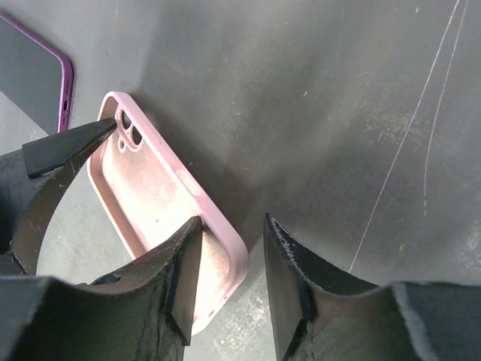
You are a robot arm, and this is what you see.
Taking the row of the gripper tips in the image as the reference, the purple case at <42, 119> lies above it.
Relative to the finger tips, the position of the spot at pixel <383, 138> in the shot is higher.
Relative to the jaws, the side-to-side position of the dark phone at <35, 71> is 17.1 cm left.
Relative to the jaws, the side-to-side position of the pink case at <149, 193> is 5.8 cm left.
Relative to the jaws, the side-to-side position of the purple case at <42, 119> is 17.1 cm left.
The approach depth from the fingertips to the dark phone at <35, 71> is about 15.3 cm.
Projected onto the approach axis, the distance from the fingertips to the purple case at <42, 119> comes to 12.9 cm.
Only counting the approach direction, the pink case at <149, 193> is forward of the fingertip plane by 4.3 cm.
